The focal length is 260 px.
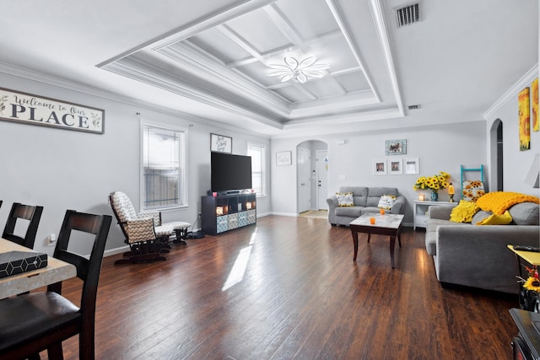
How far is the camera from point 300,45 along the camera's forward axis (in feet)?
10.6

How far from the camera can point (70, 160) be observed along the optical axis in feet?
11.3

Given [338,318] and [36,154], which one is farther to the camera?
[36,154]

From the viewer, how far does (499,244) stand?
2.44 metres

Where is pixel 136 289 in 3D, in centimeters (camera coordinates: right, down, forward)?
(-140, 115, 272)

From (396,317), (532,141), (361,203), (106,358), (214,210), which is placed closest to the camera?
(106,358)

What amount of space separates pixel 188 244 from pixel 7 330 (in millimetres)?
3593

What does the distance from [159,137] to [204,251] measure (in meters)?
2.23

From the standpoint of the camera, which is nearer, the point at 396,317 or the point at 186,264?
the point at 396,317

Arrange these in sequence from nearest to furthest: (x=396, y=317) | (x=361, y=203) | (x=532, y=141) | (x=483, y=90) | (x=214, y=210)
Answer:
(x=396, y=317), (x=532, y=141), (x=483, y=90), (x=214, y=210), (x=361, y=203)

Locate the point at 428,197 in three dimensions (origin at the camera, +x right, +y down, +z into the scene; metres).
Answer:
(3.58, 0.40, 5.89)

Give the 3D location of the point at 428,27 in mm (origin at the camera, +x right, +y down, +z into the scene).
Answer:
(1380, -1333, 2270)

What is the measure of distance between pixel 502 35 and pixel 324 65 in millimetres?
1883

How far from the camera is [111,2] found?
194 cm

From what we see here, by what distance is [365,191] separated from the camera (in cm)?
638

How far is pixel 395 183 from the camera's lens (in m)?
6.28

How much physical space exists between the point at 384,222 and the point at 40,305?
3605 mm

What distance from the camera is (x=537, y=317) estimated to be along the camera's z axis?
1.20 meters

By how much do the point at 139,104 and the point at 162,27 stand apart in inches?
88.7

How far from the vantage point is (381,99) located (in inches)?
182

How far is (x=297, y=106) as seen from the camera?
19.1 ft

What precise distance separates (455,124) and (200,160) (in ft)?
18.3

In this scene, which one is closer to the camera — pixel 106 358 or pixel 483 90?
pixel 106 358
